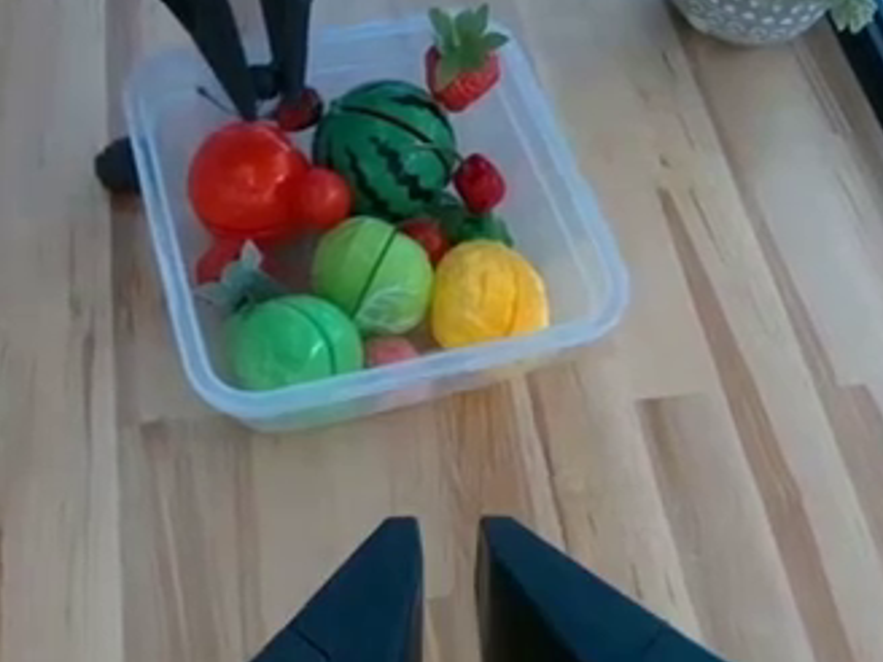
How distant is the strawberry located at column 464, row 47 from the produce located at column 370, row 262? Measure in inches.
About 4.3 in.
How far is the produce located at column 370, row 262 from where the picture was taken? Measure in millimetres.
The depth is 368 mm.
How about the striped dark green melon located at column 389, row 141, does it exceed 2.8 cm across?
yes
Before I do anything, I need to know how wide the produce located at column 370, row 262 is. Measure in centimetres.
5.3 cm
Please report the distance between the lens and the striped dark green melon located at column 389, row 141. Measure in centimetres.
Approximately 37.7 cm.
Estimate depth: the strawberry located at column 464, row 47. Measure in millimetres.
Around 386 mm.
